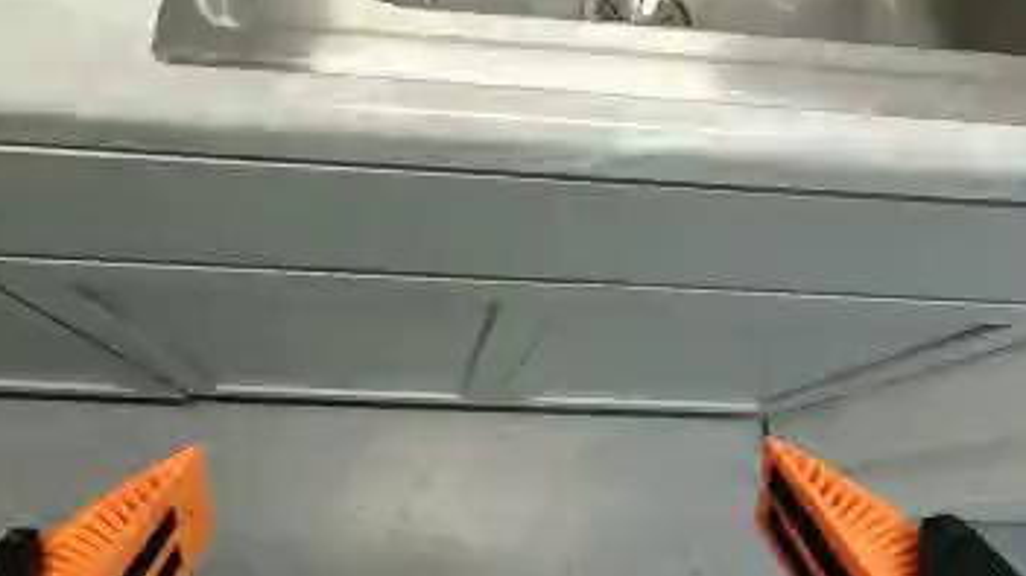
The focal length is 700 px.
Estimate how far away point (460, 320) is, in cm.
63.4
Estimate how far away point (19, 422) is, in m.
1.034
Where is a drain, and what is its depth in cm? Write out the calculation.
Position in the image: (635, 1)
Endpoints: (594, 2), (682, 2)
Span in pixels = 682 - 594 = 88 px
Actual span ~ 7.8 cm
Distance = focal length * actual span / span in pixels = 700 * 7.8 / 88 = 62.0 cm
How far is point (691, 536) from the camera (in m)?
1.088
